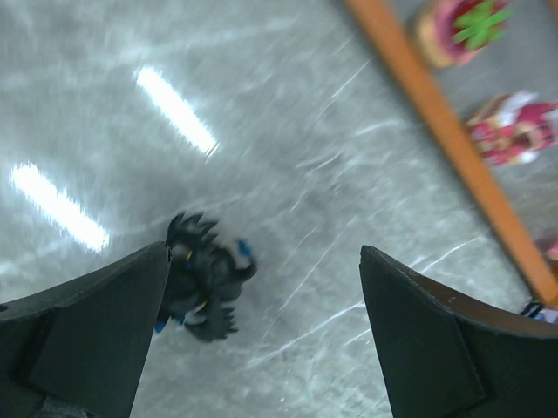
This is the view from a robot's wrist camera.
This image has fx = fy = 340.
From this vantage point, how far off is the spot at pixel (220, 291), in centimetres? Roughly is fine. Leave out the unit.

22

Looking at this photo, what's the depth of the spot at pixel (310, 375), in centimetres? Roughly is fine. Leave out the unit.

29

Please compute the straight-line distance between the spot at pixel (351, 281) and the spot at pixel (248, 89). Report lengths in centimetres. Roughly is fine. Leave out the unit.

18

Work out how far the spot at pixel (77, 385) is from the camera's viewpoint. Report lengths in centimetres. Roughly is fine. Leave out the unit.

8

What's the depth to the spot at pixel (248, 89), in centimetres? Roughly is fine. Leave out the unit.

24

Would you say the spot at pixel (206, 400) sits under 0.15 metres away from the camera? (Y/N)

N.

